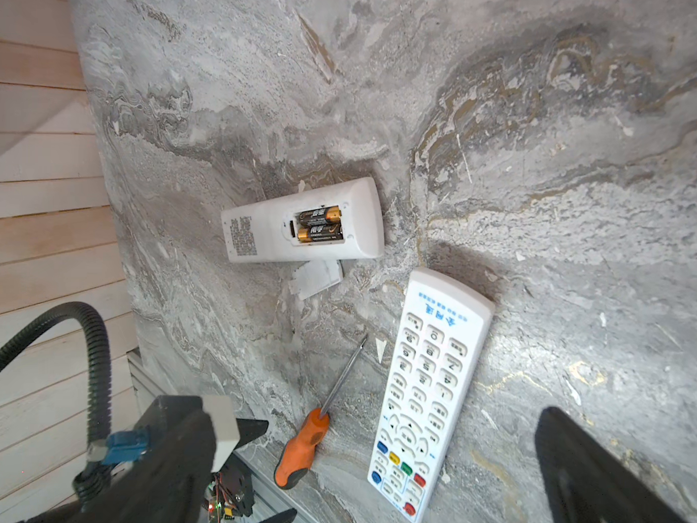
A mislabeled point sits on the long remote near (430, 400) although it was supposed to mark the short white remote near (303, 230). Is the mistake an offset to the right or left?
Right.
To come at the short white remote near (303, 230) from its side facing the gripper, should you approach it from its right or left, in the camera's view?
Right.
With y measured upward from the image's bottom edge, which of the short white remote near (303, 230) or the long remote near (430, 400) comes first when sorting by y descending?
The short white remote.
